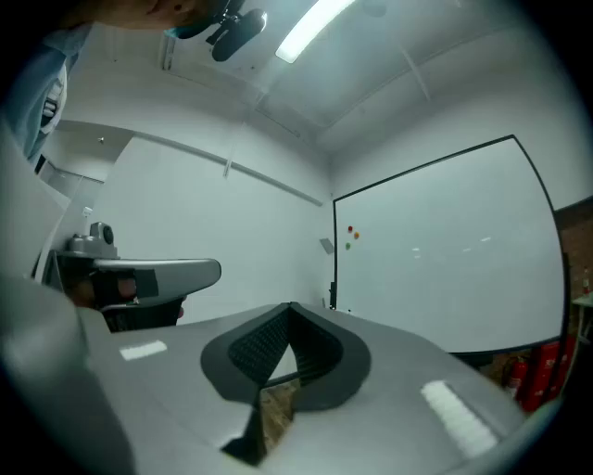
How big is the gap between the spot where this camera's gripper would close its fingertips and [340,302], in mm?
778

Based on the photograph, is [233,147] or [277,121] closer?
[233,147]

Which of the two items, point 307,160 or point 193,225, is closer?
point 193,225

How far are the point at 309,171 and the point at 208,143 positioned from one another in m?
1.202

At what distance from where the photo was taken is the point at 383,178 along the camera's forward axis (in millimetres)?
1327

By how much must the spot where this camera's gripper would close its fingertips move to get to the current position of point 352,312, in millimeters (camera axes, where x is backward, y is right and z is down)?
(-580, 314, 363)

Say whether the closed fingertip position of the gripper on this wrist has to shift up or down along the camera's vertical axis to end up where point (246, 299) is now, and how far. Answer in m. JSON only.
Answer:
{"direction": "down", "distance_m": 0.455}

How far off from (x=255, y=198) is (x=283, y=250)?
0.571 m

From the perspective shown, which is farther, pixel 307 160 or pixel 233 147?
pixel 307 160

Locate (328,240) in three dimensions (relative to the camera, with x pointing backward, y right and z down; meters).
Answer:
(-1.588, 0.365, 0.048)

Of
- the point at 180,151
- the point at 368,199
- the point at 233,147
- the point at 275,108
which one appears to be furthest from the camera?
the point at 275,108

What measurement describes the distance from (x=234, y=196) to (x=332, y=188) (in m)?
1.348

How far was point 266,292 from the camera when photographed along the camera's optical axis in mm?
1157

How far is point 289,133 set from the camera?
5.468ft

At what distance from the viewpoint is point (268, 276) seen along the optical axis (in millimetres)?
1202

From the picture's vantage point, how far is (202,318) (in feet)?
2.668

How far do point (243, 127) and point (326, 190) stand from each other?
1302 millimetres

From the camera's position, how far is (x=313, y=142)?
1854 mm

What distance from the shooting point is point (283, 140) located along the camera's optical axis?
1579 millimetres

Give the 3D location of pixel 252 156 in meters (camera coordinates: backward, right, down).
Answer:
(-1.277, -0.451, -0.817)

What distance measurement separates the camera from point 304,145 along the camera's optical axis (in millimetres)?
1798

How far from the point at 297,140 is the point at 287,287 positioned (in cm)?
187.8

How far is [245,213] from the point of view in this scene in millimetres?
1190

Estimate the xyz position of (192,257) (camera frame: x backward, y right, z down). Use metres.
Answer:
(-0.874, -0.759, 0.151)

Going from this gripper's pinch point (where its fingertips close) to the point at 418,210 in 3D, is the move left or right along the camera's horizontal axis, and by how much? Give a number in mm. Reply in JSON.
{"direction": "right", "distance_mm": 582}

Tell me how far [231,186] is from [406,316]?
1.503 metres

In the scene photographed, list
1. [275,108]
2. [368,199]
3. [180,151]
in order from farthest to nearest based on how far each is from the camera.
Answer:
[275,108]
[180,151]
[368,199]
